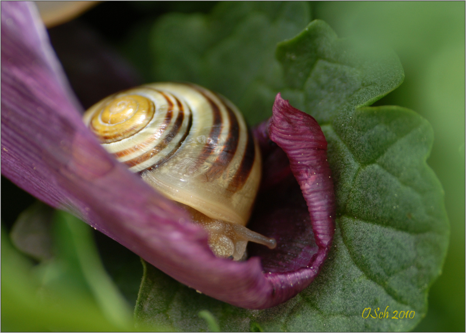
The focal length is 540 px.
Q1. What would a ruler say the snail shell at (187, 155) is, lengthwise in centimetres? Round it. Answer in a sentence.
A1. The length of the snail shell at (187, 155) is about 2 centimetres.

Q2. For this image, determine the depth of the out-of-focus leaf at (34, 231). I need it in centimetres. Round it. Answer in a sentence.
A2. The distance between the lens and the out-of-focus leaf at (34, 231) is 7 centimetres.

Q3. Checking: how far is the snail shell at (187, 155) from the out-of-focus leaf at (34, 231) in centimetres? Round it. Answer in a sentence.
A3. The 3D distance between the snail shell at (187, 155) and the out-of-focus leaf at (34, 231) comes to 2 centimetres.

